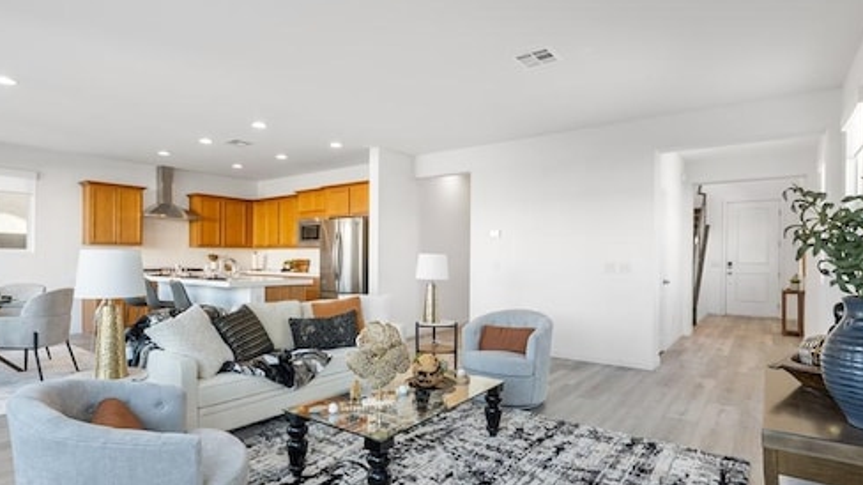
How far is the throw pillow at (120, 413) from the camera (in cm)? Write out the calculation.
Edge pixels: (90, 416), (144, 426)
Physical size ~ 21.3 cm
Apparent size = sqrt((144 - 90)**2 + (426 - 416)**2) = 55 px
Focal length ~ 480 px
Distance = focal length * physical size / apparent size = 480 * 21.3 / 55 = 185.9 cm
